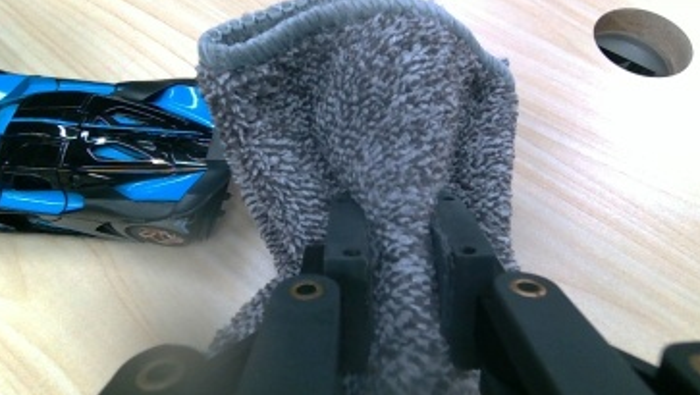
Input: How far back from the lens is pixel 294,257?
Output: The depth is 9.7 cm.
Input: Checking: how far is pixel 492,168 from my camera right now?
Output: I'd estimate 11.3 cm.
Input: What is the distance between the camera and the car at 83,164?
Output: 15.3 cm, roughly.
Input: Please report the distance between the lens and pixel 471,318.
Output: 7.7 cm.
Input: does pixel 398,89 sit closer to the lens than pixel 62,99 does
Write 1 for yes and 0 for no.
Output: 1
